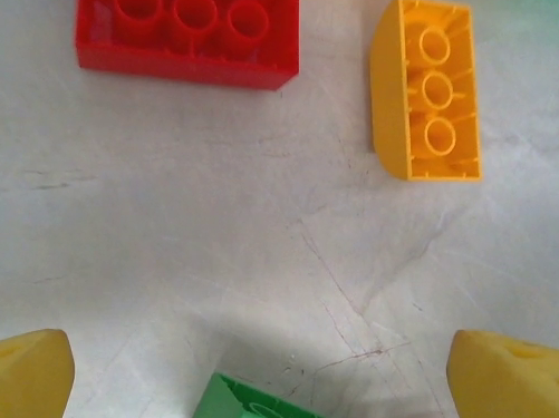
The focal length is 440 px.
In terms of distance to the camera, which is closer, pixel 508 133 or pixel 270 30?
pixel 270 30

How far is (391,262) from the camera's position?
170 mm

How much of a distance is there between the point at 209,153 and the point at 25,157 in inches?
2.18

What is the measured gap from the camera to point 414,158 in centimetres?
15.5

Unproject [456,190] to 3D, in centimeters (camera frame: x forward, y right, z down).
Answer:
(18.3, 7.3, -0.8)

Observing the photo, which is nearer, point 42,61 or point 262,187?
point 42,61

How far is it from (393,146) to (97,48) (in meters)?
0.10

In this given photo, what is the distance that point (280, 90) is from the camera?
0.508ft

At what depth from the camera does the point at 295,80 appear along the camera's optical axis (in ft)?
0.52

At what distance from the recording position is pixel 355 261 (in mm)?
164

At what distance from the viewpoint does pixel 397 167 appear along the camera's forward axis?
0.494 ft

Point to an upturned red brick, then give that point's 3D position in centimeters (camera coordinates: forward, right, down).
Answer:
(188, 22), at (12.7, -2.7, -5.6)

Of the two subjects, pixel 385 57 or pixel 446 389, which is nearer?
pixel 385 57

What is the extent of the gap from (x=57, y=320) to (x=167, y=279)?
34mm

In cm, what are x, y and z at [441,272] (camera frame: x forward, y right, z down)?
(17.9, 6.4, 2.5)

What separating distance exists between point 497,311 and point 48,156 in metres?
0.18

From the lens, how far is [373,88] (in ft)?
0.54

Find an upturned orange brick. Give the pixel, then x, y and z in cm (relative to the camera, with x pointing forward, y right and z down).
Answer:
(429, 88), at (15.7, 5.3, -4.3)

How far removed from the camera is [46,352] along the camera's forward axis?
0.269 feet
